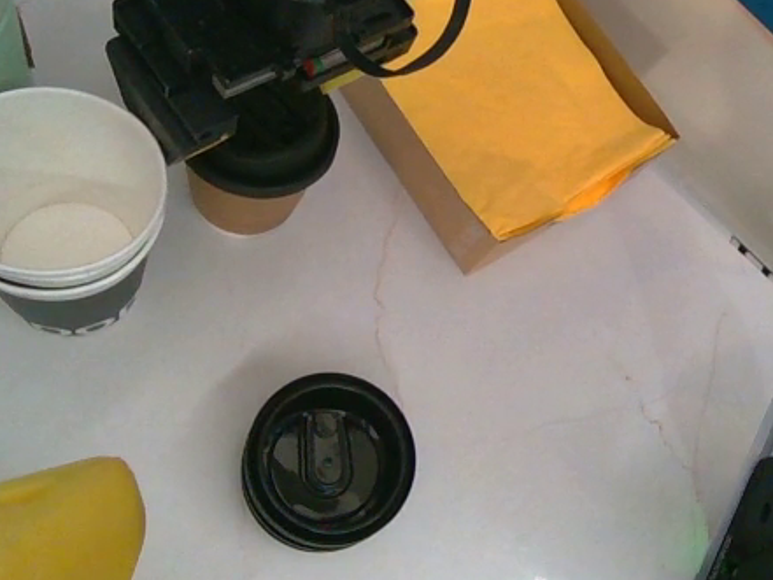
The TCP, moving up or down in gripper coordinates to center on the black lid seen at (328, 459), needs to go 200 millimetres down.
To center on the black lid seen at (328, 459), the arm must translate left.
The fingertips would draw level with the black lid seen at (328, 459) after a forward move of 214 millimetres.
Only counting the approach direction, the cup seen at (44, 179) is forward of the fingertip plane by 238 millimetres.
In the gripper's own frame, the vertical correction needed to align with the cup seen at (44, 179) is 47 millimetres down.
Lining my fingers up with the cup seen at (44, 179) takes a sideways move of 210 millimetres to the left.
